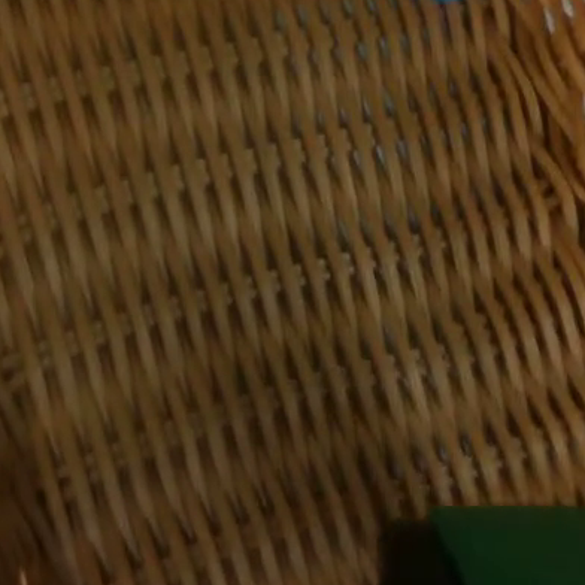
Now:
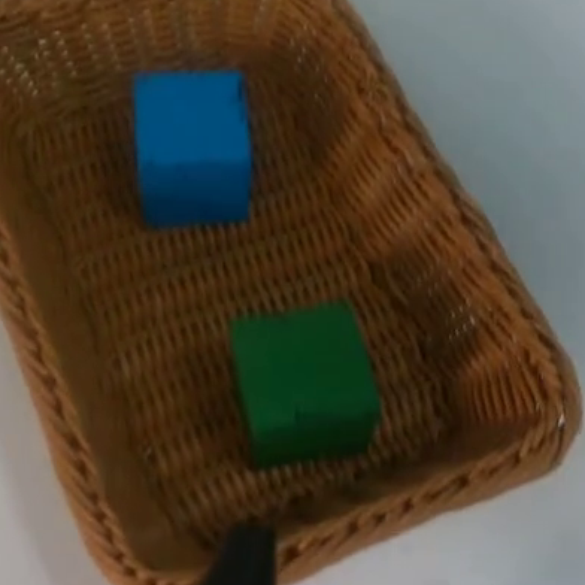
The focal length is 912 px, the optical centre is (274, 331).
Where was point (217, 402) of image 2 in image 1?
[244, 510]
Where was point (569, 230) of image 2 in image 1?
out of view
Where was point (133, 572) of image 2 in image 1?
out of view
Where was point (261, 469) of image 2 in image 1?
out of view
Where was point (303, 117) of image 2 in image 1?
out of view
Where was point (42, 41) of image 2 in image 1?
out of view
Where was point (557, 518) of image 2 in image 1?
out of view
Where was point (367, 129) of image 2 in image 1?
out of view
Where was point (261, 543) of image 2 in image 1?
on the gripper
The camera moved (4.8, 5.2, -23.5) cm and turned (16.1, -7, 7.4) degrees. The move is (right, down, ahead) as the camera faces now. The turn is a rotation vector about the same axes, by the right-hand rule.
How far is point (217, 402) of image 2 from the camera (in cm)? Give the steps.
Same point in image 1: (244, 510)
Lens distortion: small
Without the rotation = (244, 510) rotated by (-16.1, 7, -7.4) degrees = (403, 796)
Shift in y = 796 - 402 = 394 px
Pixels from centre = 796 - 331 = 465 px
Depth = (focal length * move down - pixels from centre * move ahead) / shift = (912 * 5.2 - 465 * (-23.5)) / 394 = (4742.4 - (-10927.5)) / 394 = 15669.9 / 394 = 39.8 cm
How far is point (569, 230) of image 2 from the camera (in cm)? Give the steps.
Same point in image 1: out of view, so can't triangulate
Depth ~ 46.4 cm
